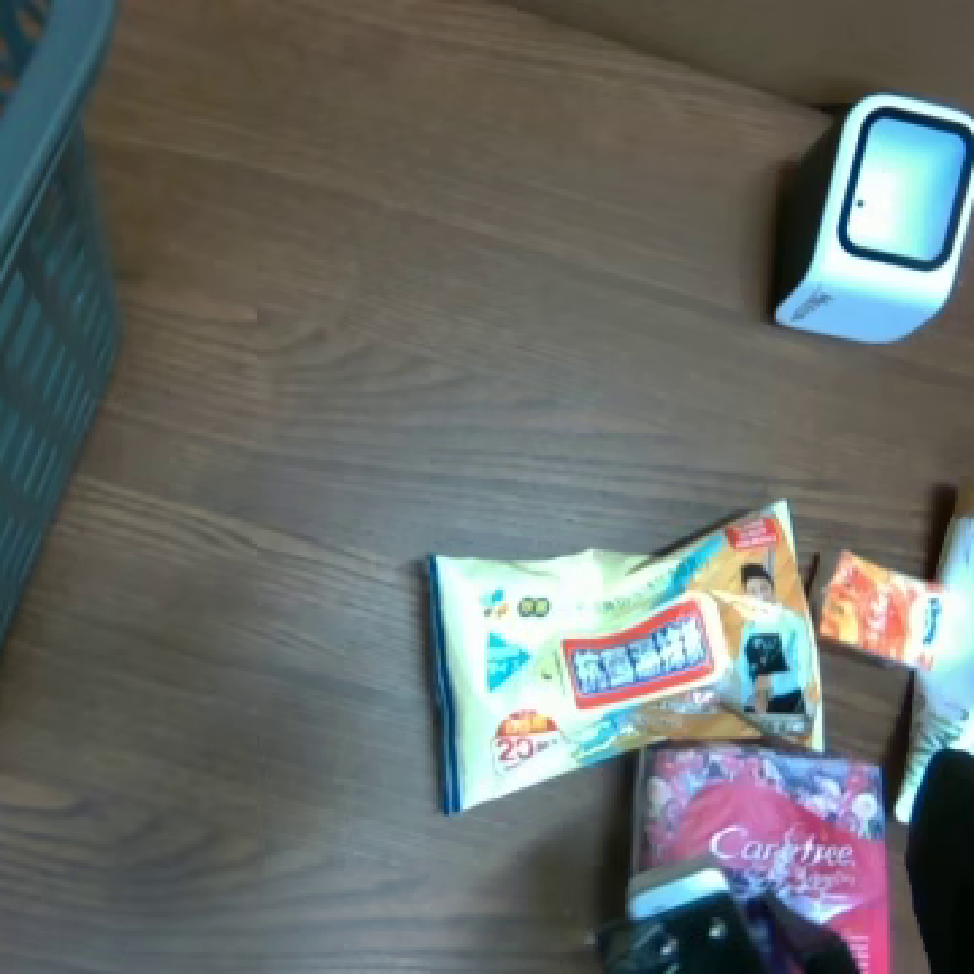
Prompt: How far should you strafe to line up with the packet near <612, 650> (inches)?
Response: right: 3.8 in

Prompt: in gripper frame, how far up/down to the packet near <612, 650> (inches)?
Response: down: 8.4 in

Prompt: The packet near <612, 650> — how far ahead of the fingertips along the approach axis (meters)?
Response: 0.316 m

